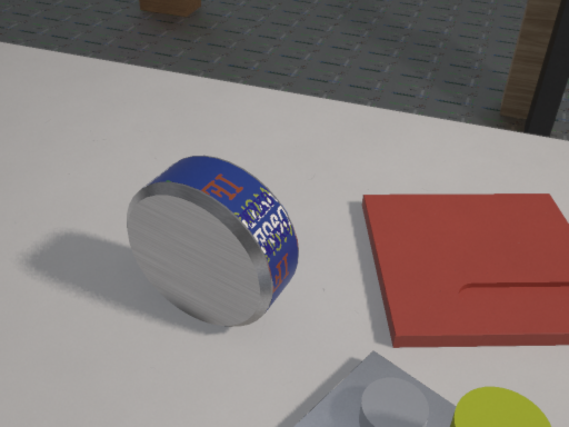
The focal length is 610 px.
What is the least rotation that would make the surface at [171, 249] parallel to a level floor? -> 90°
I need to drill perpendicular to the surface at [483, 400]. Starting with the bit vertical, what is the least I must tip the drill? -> 0°
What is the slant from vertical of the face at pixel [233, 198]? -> 65°
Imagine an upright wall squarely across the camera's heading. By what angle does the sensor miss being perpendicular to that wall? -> 52°
